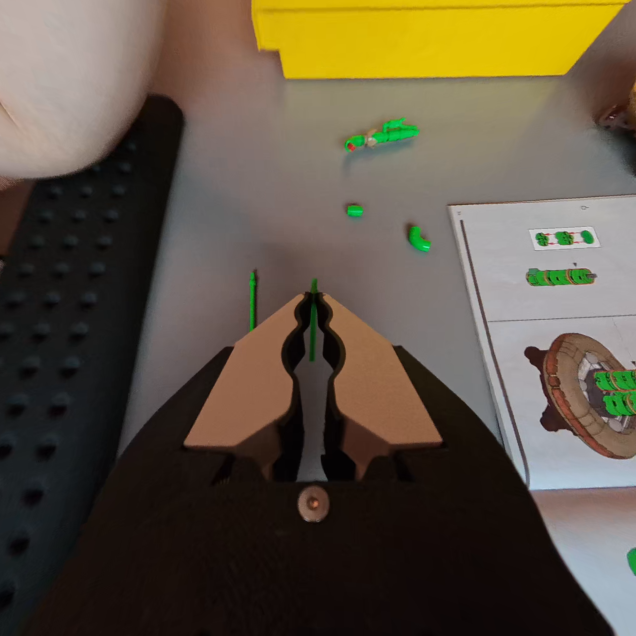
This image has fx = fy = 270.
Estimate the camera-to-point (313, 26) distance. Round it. 0.22m.
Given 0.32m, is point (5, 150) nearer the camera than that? Yes.
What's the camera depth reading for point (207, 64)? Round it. 0.27m.
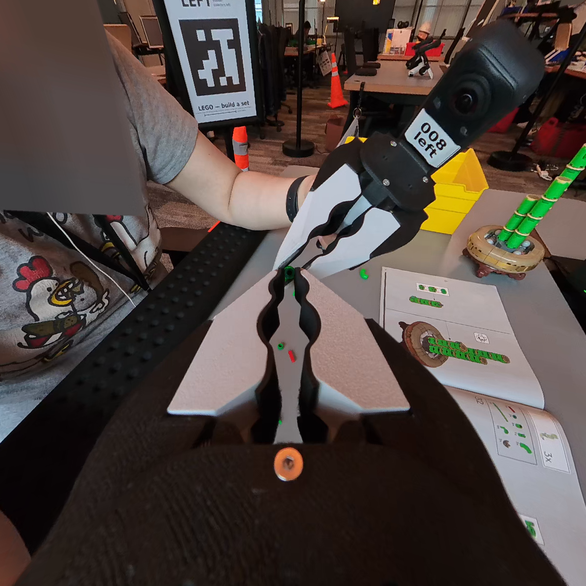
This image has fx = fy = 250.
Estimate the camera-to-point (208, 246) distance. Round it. 0.43m.
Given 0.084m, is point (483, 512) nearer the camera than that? Yes.
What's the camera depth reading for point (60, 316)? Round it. 0.27m.
